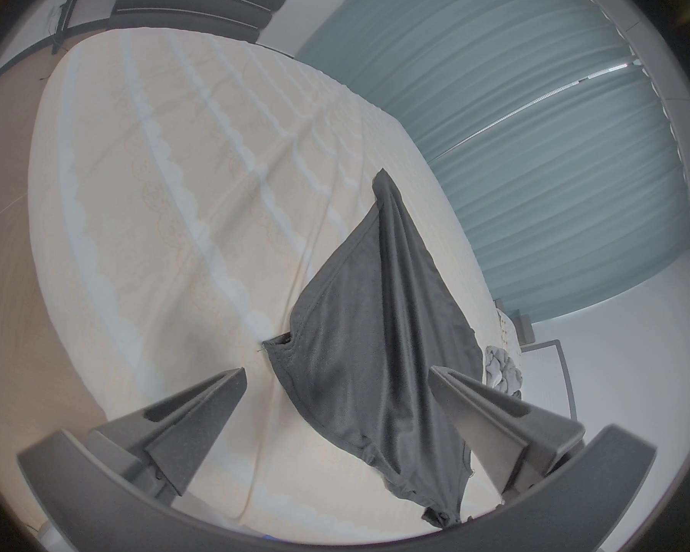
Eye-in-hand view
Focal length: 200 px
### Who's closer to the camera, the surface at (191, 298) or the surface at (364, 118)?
the surface at (191, 298)

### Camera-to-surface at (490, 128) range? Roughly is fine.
~0.98 m

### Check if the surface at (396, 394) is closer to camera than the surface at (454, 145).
yes

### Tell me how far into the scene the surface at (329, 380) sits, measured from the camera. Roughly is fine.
~0.15 m

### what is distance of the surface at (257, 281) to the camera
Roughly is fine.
~0.14 m

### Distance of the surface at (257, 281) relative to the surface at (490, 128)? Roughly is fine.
~1.70 m

